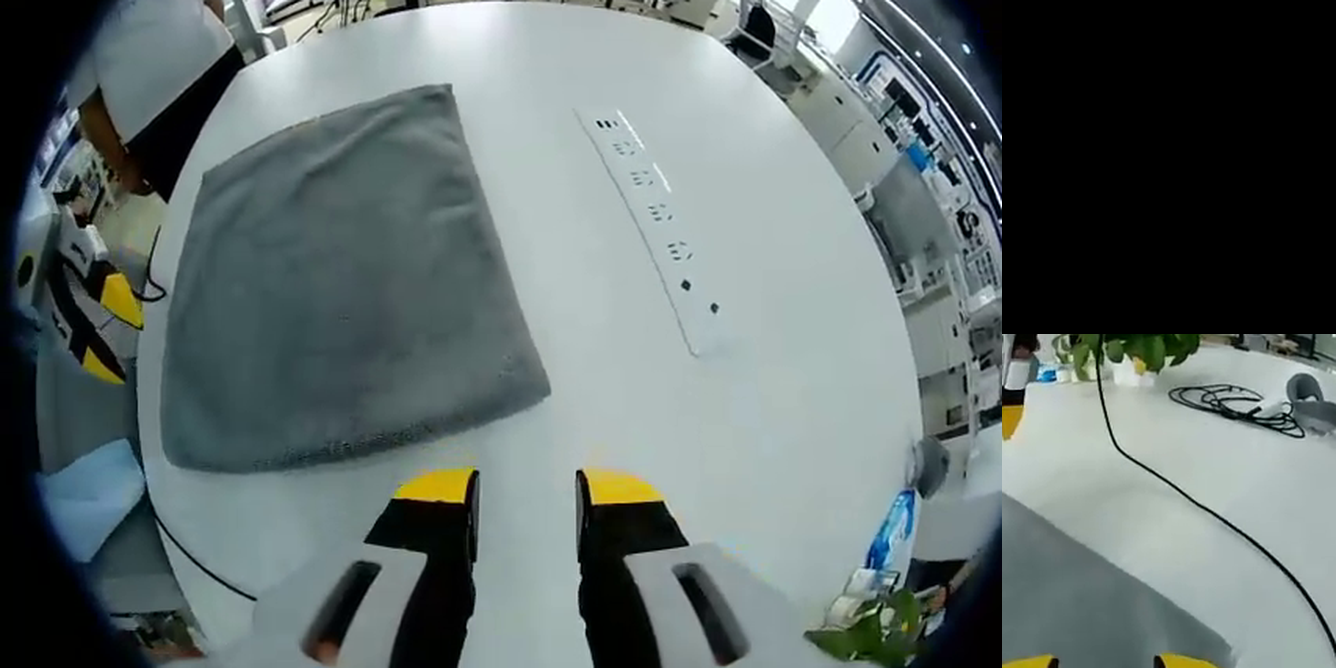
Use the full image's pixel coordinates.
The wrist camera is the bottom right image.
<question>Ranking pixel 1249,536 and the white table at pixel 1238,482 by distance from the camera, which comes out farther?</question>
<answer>the white table at pixel 1238,482</answer>
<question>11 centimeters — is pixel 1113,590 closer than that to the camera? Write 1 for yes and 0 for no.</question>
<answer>0</answer>
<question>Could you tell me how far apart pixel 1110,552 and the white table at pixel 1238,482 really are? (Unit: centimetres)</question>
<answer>about 20.3 centimeters</answer>
